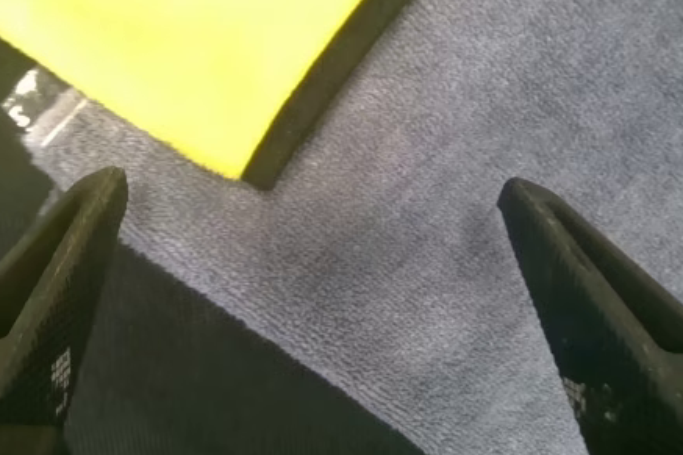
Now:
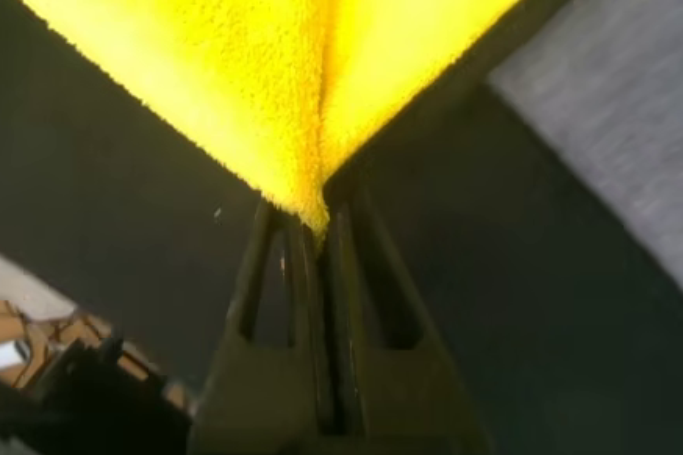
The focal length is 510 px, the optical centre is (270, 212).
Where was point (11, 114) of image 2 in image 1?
out of view
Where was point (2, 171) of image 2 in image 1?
out of view
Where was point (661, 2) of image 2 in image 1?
[338, 195]
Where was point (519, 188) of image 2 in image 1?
[252, 380]
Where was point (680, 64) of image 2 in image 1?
[370, 250]
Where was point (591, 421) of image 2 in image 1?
out of view
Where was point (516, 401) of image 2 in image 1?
out of view
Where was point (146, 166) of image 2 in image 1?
out of view
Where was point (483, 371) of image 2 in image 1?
out of view
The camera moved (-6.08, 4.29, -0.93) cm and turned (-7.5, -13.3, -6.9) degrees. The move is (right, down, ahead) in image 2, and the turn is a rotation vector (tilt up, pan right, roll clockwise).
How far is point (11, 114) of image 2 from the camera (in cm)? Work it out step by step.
Same point in image 1: out of view, so can't triangulate
Depth ≈ 20.1 cm
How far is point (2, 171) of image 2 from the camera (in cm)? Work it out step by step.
Same point in image 1: out of view, so can't triangulate
Depth ≈ 21.1 cm
